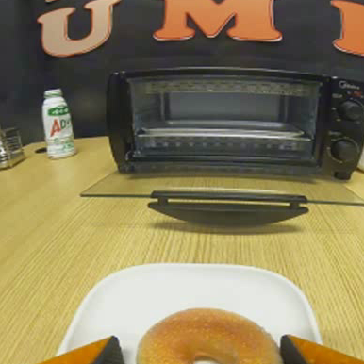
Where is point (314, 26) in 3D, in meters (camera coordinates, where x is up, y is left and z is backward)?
(0.537, -0.357, -0.719)

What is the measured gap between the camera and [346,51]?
2.399 feet

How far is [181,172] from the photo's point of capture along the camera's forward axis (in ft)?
1.507

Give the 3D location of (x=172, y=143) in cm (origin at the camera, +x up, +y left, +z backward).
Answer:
(6.5, 1.5, -44.8)

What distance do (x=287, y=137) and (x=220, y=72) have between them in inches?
5.53

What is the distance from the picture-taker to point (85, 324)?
0.168 m

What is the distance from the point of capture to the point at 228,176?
43.9 centimetres

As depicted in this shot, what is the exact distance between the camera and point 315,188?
39.0 cm

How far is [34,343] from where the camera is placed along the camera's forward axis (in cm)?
15.9

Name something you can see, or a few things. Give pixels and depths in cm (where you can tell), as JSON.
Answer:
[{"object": "bagel", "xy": [210, 360]}, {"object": "toaster oven", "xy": [238, 121]}, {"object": "bottle", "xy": [56, 124], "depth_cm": 58.7}]

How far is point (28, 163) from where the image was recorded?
2.070 feet

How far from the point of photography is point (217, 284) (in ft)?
0.689

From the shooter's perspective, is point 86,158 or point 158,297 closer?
point 158,297

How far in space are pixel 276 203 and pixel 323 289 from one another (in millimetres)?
101

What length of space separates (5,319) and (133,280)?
0.108 m

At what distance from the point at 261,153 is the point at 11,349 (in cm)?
40.0

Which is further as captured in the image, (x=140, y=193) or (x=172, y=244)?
(x=140, y=193)

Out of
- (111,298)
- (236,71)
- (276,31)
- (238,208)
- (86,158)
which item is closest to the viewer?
(111,298)
